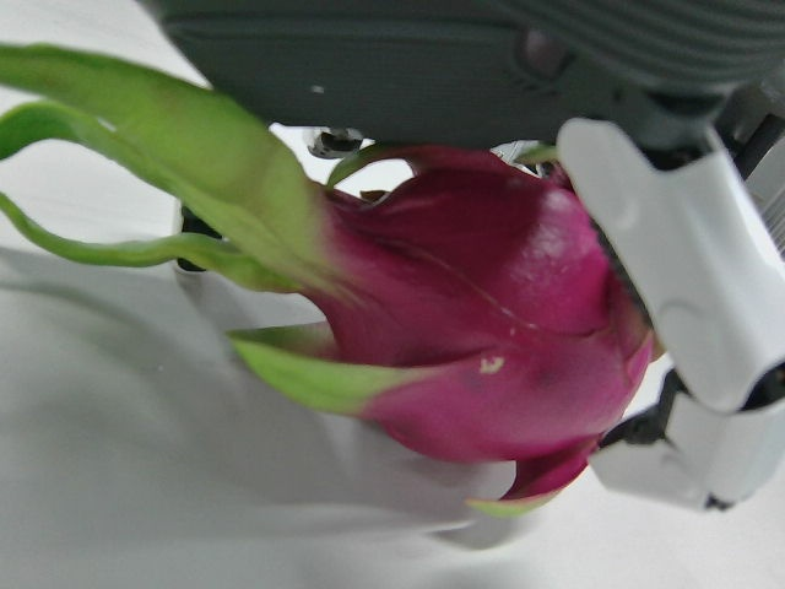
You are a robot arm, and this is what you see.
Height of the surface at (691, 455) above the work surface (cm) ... 8.4
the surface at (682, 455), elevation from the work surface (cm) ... 8.3
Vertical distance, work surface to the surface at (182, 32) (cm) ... 10.5
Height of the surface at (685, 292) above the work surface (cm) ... 10.9
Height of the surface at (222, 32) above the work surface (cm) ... 10.8
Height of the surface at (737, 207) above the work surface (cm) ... 12.2
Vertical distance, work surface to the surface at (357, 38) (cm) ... 11.6
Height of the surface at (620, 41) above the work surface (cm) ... 13.1
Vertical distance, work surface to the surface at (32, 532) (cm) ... 0.0
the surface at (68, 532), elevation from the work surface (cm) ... 0.0
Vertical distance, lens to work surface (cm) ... 12.5
